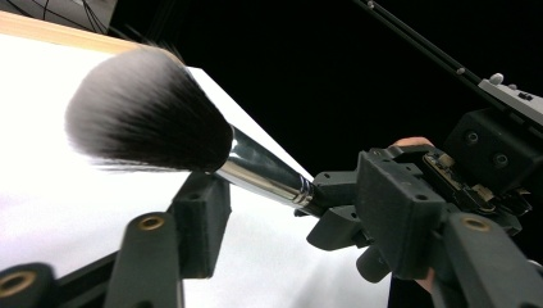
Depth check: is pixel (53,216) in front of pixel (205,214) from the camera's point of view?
No.
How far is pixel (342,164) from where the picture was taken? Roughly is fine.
Approx. 100 cm.
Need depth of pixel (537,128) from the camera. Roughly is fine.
Approx. 15 cm.
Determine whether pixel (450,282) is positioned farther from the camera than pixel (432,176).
No.
